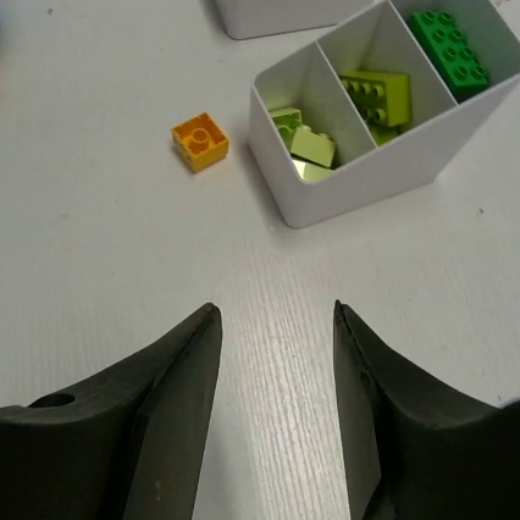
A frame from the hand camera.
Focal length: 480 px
Q1. How far do the arm's fingertips sit from the orange lego at pixel <200, 139>, in m?
A1. Around 0.261 m.

Q2. How far do the arm's fingertips sit from the white tray at pixel <374, 40>, in m?
A2. Around 0.272 m.

Q3. How far do the arm's fingertips sit from the dark green lego at pixel <436, 32>, in m?
A3. Around 0.257 m.

